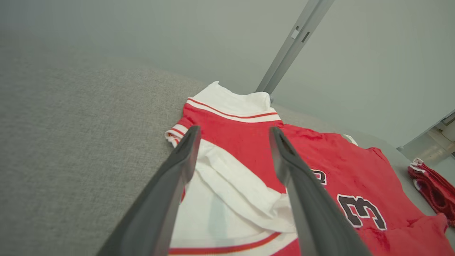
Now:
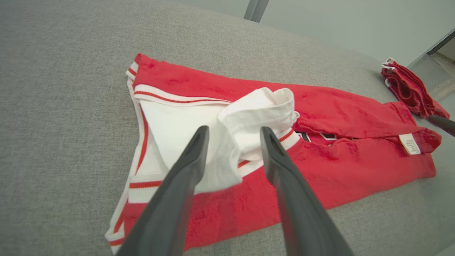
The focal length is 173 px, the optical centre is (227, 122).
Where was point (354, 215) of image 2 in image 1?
out of view
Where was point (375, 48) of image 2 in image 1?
[378, 125]
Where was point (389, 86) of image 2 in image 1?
[419, 190]
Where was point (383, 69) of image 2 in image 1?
[411, 169]
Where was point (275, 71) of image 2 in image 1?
hidden
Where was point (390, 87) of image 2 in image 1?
[421, 190]
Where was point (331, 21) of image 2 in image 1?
[339, 99]
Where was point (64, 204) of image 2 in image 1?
out of view
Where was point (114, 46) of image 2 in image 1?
[129, 166]
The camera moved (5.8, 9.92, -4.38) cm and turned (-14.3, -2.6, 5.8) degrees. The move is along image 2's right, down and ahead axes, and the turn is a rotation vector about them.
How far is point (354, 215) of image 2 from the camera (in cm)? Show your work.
Match in image 1: out of view, so can't triangulate
Depth ≈ 18.6 cm
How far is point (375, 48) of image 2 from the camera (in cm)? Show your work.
Match in image 1: (378, 125)
Lens distortion: too large to triangulate
Depth ≈ 85.8 cm
